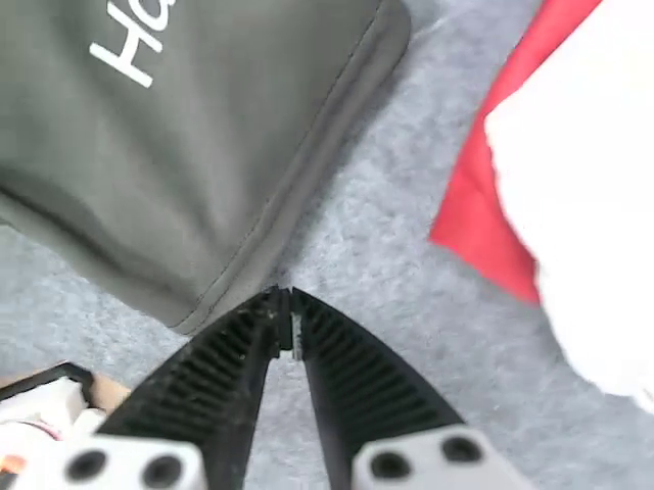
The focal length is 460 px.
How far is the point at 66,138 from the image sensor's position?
0.183 meters

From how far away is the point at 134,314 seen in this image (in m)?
0.222

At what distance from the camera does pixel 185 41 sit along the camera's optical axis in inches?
6.50

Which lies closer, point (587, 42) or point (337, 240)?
point (587, 42)

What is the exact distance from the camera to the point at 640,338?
0.531 feet

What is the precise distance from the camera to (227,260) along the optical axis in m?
0.206

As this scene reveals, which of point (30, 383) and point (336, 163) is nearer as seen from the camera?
point (336, 163)

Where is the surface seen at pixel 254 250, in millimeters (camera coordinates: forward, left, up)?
(203, 29, -5)

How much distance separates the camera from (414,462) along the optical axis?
0.074m

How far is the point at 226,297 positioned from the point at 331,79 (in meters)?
0.108

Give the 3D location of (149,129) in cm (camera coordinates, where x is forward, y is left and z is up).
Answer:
(18.0, 6.6, 4.2)

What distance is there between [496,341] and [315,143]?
0.420 ft

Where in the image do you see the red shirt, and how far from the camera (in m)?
(492, 194), 0.161 m

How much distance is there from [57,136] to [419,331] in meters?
0.176

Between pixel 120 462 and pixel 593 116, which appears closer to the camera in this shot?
pixel 120 462

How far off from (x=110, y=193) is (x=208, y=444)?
0.466ft

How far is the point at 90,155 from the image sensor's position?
0.186 m

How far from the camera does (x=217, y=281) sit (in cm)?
21.1
